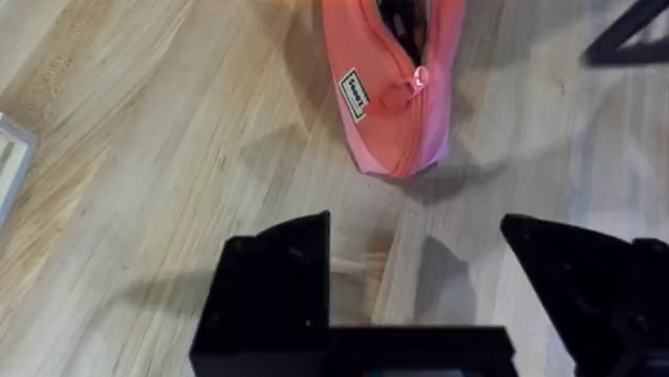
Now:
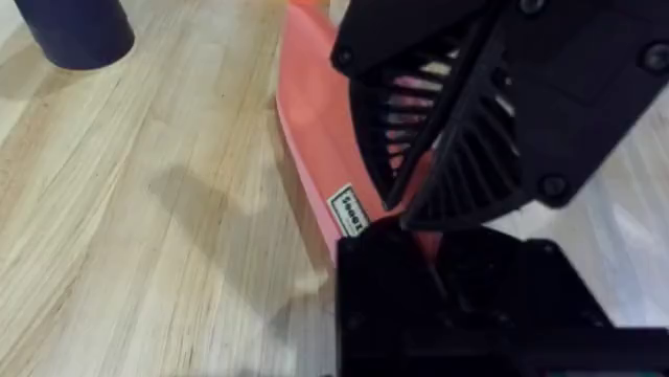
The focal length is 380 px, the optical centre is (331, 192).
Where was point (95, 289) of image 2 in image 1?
[160, 97]
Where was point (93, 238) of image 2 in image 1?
[162, 59]
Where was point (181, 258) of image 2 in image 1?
[227, 91]
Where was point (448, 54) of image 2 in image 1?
out of view
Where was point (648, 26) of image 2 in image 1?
moved
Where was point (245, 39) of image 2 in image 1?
out of view
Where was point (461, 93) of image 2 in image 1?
moved
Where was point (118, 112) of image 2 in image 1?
out of view
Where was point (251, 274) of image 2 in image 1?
[278, 117]
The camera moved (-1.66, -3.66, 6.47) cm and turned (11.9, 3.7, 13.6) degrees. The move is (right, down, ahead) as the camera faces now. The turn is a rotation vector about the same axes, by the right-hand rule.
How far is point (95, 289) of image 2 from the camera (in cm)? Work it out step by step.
In image 1: (160, 97)
Lens distortion: small
Without the rotation = (160, 97) rotated by (-11.9, -3.7, -13.6) degrees = (125, 221)
Disparity in y = 221 - 289 = -68 px
Pixels from centre = 221 - 192 = 29 px
Depth = (focal length * move down - pixels from centre * move ahead) / disparity = (380 * (-3.66) - 29 * 6.47) / (-68) = (-1390.8 - 187.63) / (-68) = -1578.43 / (-68) = 23.2 cm
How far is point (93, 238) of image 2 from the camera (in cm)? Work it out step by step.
In image 1: (162, 59)
Lens distortion: small
Without the rotation = (162, 59) rotated by (-11.9, -3.7, -13.6) degrees = (122, 184)
Disparity in y = 184 - 238 = -54 px
Pixels from centre = 184 - 192 = -8 px
Depth = (focal length * move down - pixels from centre * move ahead) / disparity = (380 * (-3.66) - (-8) * 6.47) / (-54) = (-1390.8 - (-51.76)) / (-54) = -1339.04 / (-54) = 24.8 cm
